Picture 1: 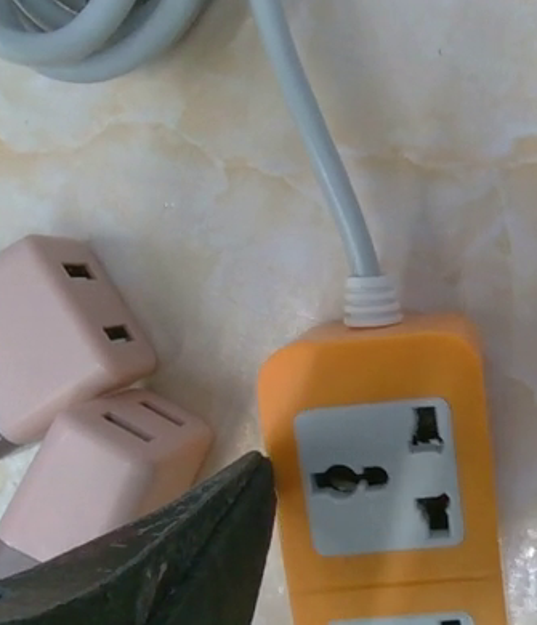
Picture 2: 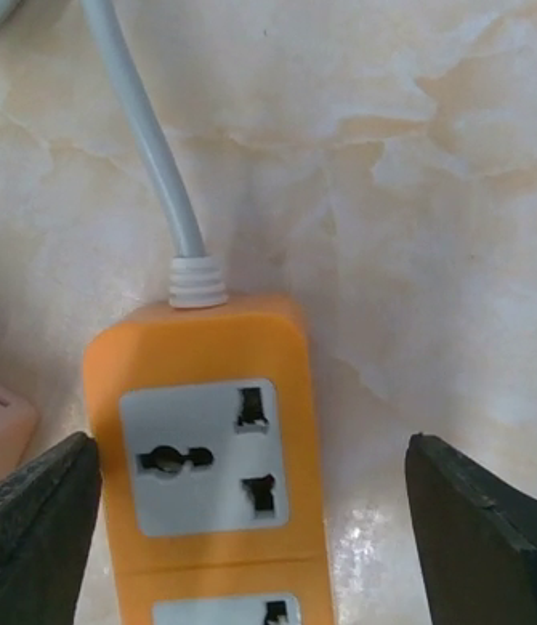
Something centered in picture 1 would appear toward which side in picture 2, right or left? Left
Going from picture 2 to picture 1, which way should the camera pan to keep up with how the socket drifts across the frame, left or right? Right
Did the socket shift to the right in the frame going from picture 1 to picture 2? No
